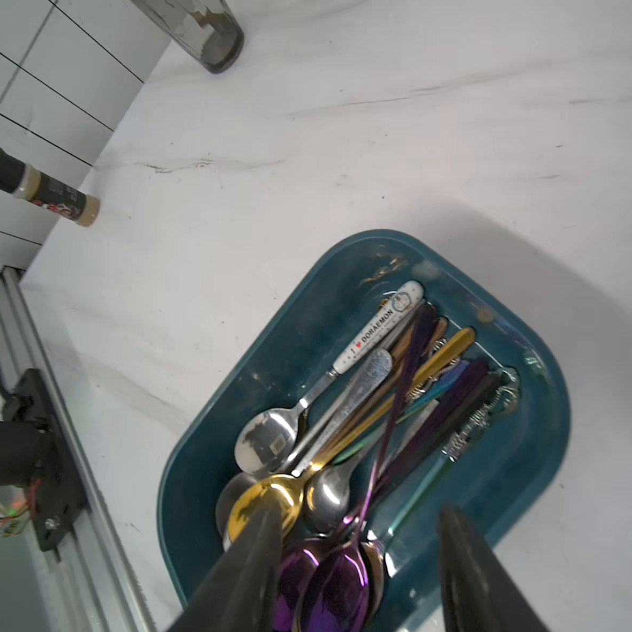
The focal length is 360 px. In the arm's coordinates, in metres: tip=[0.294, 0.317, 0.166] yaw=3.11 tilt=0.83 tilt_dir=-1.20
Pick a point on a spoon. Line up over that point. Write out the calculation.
Spoon: pixel (341, 579)
Where the gripper would land: (452, 474)
Gap right in the picture ≈ -0.066 m
Gap up in the picture ≈ -0.057 m
Picture right, in the arm's axes = (cos(yaw), sin(yaw)) = (cos(3.11), sin(3.11)) = (-1.000, 0.032)
Picture up, in the arm's axes = (-sin(yaw), cos(yaw)) = (-0.032, -1.000)
Move = gap right · picture right + gap up · picture up = -0.066 · (-1.000, 0.032) + (-0.057) · (-0.032, -1.000) = (0.068, 0.055) m
New position = tip + move = (0.294, 0.317) + (0.068, 0.055) = (0.362, 0.372) m
Length of the move = √(0.068² + 0.055²) = 0.087 m
Already lined up (within 0.02 m)? 0.087 ≥ 0.02, so no
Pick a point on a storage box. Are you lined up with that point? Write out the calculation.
Storage box: pixel (542, 463)
Where the gripper would land: (452, 474)
Gap right in the picture ≈ 0.050 m
Gap up in the picture ≈ 0.012 m
Picture right, in the arm's axes = (cos(yaw), sin(yaw)) = (cos(3.11), sin(3.11)) = (-1.000, 0.032)
Picture up, in the arm's axes = (-sin(yaw), cos(yaw)) = (-0.032, -1.000)
Move = gap right · picture right + gap up · picture up = 0.050 · (-1.000, 0.032) + 0.012 · (-0.032, -1.000) = (-0.050, -0.010) m
New position = tip + move = (0.294, 0.317) + (-0.050, -0.010) = (0.244, 0.307) m
Length of the move = √((-0.050)² + (-0.010)²) = 0.051 m
Lined up (within 0.02 m)? 0.051 ≥ 0.02, so no
